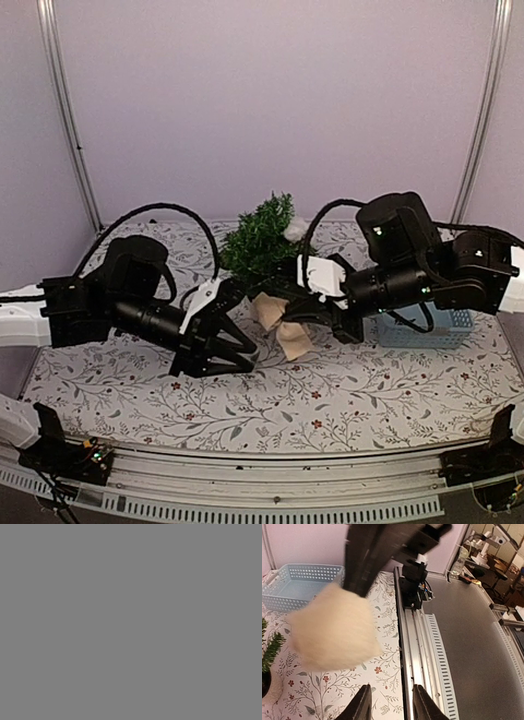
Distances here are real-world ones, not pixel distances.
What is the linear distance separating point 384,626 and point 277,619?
0.37 meters

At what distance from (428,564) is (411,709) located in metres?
0.67

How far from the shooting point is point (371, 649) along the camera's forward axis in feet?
0.23

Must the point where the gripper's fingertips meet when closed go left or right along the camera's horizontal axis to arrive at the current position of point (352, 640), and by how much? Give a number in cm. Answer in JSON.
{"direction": "left", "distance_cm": 1.7}

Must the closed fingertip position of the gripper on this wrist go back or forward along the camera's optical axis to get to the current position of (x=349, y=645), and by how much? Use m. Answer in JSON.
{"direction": "back", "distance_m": 0.037}

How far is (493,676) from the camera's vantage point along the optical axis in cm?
35.3

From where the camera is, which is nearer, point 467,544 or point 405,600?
point 405,600

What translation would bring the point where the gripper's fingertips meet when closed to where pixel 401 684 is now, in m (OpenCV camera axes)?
(0.024, 0.107, 0.221)

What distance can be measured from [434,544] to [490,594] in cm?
299.1

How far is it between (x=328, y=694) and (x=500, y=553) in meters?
5.54

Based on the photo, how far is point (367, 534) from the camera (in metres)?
0.07

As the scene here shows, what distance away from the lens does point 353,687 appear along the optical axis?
0.954 ft

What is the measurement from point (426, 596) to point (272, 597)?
56.9cm

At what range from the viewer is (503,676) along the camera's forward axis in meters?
0.36

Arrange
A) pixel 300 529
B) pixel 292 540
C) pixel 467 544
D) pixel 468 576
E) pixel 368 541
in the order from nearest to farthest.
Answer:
1. pixel 368 541
2. pixel 300 529
3. pixel 292 540
4. pixel 467 544
5. pixel 468 576

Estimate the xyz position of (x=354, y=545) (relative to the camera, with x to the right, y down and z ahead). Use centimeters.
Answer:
(-2.0, -4.1, 6.8)

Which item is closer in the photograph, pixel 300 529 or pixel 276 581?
pixel 276 581

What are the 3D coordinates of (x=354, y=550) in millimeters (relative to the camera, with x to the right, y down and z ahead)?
(-20, -39, 69)

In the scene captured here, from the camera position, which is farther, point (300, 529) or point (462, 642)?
point (300, 529)

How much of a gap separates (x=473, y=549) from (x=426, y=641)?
1.06 metres

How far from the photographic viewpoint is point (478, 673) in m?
0.36

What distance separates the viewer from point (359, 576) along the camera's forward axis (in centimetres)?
7.3

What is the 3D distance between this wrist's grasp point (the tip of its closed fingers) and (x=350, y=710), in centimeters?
4.0

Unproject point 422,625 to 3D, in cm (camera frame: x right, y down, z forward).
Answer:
(10.1, 1.9, 45.0)

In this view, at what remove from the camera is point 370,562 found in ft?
0.24

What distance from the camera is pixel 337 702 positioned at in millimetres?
260

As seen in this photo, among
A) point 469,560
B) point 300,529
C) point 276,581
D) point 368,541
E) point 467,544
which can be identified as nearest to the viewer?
point 368,541
